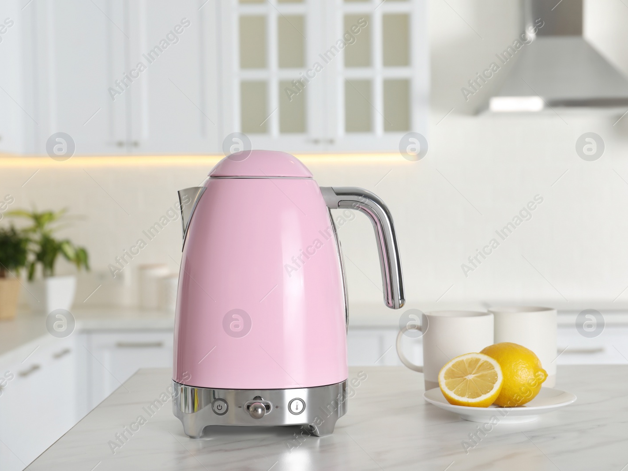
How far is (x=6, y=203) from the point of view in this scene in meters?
2.62

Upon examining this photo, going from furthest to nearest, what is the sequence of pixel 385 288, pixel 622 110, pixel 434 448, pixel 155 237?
pixel 155 237 > pixel 622 110 > pixel 385 288 > pixel 434 448

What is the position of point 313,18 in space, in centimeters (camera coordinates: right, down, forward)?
(0, -82, 233)

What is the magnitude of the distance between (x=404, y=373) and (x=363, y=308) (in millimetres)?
1336

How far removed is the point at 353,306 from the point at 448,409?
178 cm

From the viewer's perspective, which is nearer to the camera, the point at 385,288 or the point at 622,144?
the point at 385,288

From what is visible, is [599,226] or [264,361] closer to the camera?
[264,361]

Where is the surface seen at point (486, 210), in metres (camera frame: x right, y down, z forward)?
(0.73, -0.11, 2.61)

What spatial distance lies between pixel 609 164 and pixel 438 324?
6.88 feet

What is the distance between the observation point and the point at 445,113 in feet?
8.55

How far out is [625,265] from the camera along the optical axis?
258 centimetres

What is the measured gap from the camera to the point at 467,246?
8.57 feet

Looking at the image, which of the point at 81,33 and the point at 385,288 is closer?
the point at 385,288

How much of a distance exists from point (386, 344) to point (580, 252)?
3.35ft

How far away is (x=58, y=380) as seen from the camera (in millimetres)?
2042

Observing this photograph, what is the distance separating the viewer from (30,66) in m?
2.37

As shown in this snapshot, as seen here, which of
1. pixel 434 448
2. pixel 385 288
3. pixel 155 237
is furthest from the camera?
pixel 155 237

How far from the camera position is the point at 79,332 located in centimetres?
218

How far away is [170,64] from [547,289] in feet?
5.80

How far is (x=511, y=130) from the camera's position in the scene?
260 centimetres

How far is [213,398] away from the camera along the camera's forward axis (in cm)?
69

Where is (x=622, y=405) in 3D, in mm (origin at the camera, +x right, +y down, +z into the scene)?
(412, 226, 819)

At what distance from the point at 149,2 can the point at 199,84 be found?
35cm
